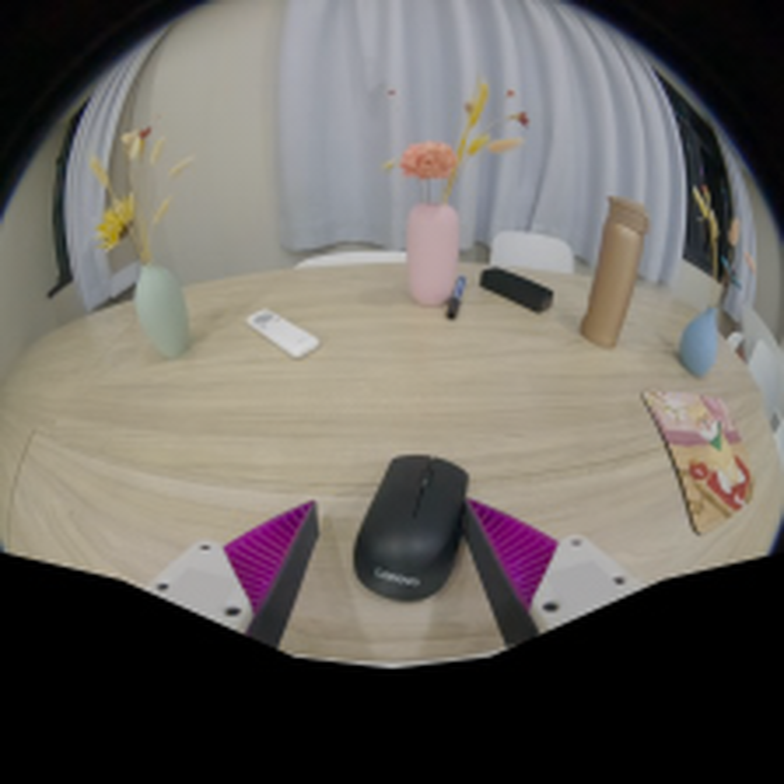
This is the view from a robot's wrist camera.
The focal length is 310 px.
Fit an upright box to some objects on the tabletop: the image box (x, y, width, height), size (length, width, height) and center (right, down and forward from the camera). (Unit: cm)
black computer mouse: [354, 455, 115, 147]; [9.1, 5.2, 4.6]; [1.4, 7.9, 16.6] cm

